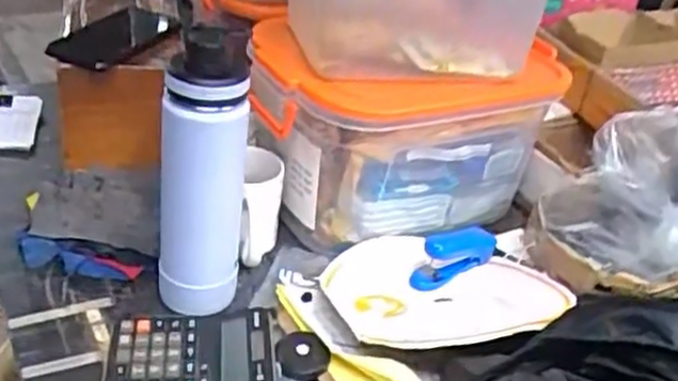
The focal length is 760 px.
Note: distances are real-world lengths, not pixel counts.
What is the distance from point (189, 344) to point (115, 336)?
7.0cm

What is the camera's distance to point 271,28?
2.861 ft

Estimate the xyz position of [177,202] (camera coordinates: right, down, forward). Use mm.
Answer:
(-147, 11, 689)

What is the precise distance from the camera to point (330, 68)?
0.781 meters

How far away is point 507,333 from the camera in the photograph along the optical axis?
0.626m

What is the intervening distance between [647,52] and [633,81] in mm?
41

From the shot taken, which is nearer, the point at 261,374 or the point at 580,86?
the point at 261,374

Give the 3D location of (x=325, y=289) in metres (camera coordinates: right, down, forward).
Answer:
(-0.014, 0.098, 0.743)

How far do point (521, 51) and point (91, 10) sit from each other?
1.806 ft

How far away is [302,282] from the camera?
76.3 centimetres

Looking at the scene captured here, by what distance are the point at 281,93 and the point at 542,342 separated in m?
0.353

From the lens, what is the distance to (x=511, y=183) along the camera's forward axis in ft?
2.984

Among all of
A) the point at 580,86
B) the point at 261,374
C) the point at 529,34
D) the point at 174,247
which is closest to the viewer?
the point at 261,374

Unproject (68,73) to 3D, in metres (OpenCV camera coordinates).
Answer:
(-0.296, -0.128, 0.828)

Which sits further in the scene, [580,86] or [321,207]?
[580,86]

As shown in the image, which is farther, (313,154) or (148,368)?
(313,154)

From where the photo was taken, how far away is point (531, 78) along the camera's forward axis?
82.3 cm

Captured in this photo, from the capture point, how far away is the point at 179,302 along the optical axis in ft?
2.339

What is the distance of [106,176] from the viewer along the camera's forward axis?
2.865 ft

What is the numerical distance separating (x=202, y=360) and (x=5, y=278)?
245 mm

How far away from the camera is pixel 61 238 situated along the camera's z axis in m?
0.774

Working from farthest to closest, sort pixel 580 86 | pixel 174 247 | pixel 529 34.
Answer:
pixel 580 86
pixel 529 34
pixel 174 247

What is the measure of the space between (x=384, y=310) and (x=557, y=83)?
1.036ft
